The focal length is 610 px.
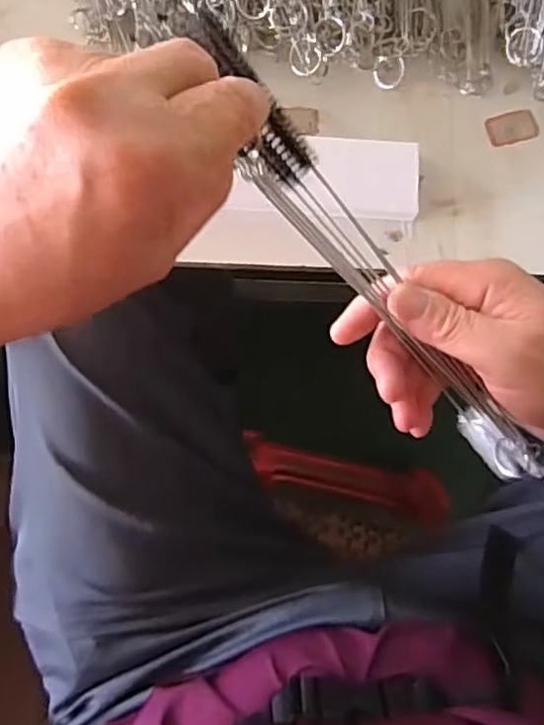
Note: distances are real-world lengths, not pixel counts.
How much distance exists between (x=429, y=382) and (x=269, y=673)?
7.61 inches

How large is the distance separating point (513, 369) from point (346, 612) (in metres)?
0.22

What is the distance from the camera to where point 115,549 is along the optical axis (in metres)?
0.44

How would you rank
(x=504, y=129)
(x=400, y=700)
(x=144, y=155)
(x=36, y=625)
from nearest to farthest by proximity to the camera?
(x=144, y=155) < (x=400, y=700) < (x=504, y=129) < (x=36, y=625)

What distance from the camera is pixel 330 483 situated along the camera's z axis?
33.47 inches

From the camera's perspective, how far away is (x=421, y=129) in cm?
41.4

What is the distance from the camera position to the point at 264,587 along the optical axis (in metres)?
0.46

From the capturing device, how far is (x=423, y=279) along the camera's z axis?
0.972 ft

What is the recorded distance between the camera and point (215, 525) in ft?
1.53

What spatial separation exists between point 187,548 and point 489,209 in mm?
312

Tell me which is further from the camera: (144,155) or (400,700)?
(400,700)

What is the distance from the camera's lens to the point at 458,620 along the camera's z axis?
40.0 cm

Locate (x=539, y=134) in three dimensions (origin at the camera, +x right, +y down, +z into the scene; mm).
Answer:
(192, -165, 405)

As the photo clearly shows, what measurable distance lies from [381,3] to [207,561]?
40.1 centimetres

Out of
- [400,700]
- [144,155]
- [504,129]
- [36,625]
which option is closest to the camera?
[144,155]

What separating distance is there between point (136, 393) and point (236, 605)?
158 millimetres

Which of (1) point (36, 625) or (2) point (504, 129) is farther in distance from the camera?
(1) point (36, 625)

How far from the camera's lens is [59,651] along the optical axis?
45.7cm

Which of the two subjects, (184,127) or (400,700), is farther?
(400,700)

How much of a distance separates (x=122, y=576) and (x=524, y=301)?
1.042ft

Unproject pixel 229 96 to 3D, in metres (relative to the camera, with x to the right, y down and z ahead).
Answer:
(-0.012, -0.083, 0.178)

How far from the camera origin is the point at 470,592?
42.6cm

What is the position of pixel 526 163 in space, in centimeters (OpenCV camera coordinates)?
(18.1, -14.3, 40.6)
